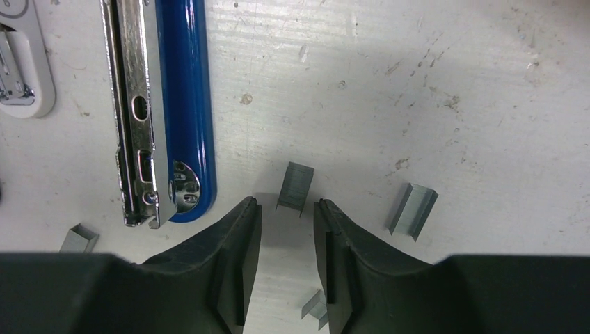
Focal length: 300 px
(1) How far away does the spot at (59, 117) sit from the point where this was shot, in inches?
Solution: Maybe 5.9 inches.
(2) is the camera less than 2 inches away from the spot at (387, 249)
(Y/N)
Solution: N
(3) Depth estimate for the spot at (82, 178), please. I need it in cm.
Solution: The spot at (82, 178) sits about 15.9 centimetres away.
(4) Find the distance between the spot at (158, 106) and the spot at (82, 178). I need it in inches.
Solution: I get 3.1 inches.
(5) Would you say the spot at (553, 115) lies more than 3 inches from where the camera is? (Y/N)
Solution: Y
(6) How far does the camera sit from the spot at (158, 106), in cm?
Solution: The depth is 11.8 centimetres.
